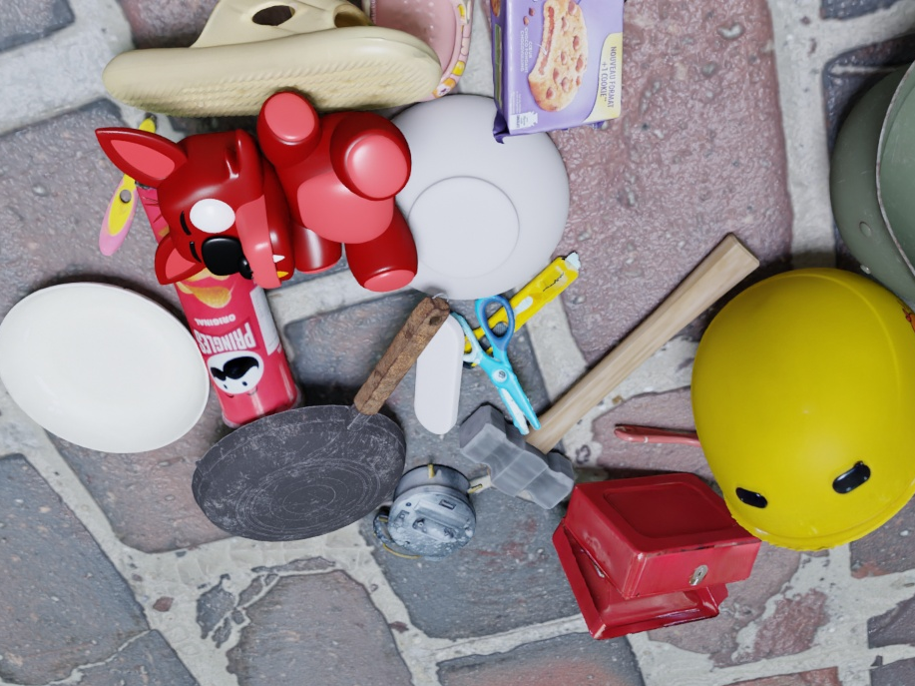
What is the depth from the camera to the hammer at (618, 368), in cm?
84.6
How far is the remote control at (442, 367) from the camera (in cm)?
84.3
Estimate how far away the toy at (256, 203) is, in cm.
65.1
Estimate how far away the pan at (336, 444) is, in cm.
82.0
